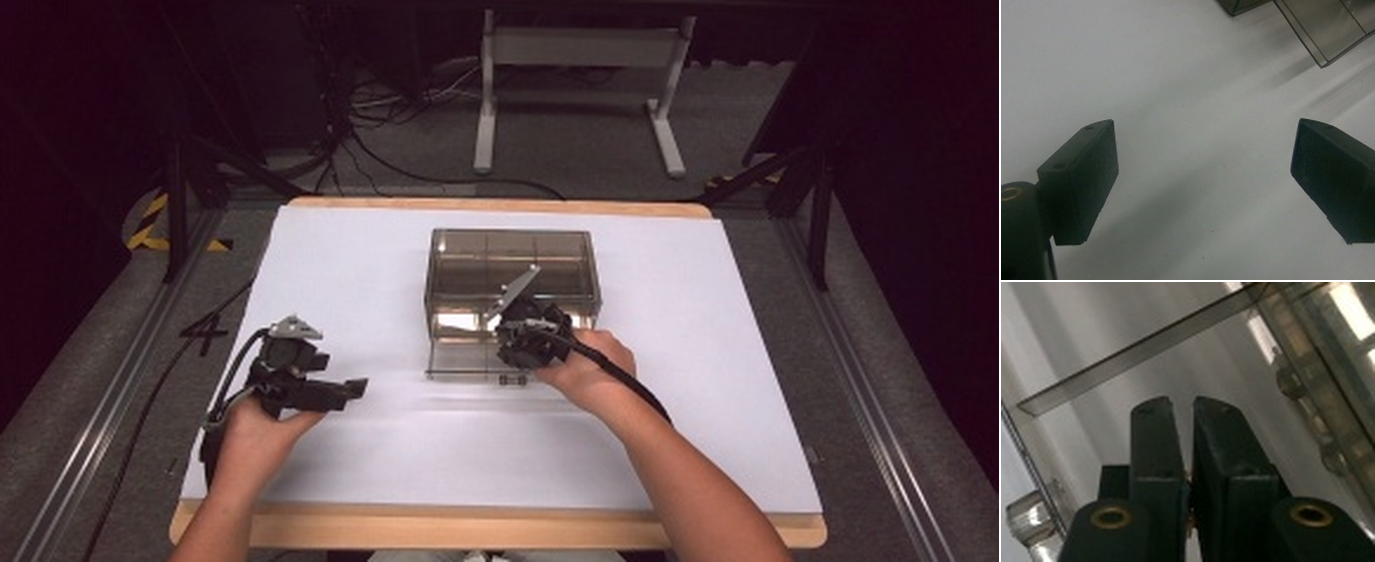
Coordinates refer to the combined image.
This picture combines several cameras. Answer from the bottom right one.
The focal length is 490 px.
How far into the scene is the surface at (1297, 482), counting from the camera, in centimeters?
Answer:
16.1 centimeters
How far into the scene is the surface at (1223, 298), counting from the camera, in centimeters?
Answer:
16.6 centimeters
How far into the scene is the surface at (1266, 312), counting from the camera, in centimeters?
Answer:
15.5 centimeters
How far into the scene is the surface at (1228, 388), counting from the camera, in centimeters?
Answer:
16.2 centimeters
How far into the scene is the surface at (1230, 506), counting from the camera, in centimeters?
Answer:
7.6 centimeters
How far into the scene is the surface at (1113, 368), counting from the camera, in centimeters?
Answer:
15.7 centimeters
